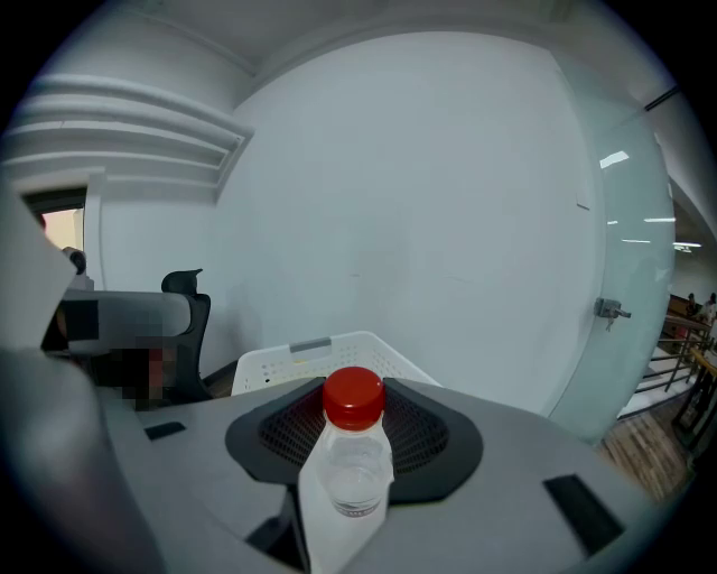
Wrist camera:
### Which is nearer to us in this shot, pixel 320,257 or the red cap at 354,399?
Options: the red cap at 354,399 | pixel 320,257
the red cap at 354,399

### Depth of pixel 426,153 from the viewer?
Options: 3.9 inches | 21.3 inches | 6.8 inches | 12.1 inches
21.3 inches

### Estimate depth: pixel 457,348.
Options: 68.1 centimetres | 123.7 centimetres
68.1 centimetres

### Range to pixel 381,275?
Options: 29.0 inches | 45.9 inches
29.0 inches

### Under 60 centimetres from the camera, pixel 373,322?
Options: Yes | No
No

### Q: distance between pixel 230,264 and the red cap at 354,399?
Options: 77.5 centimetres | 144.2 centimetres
144.2 centimetres

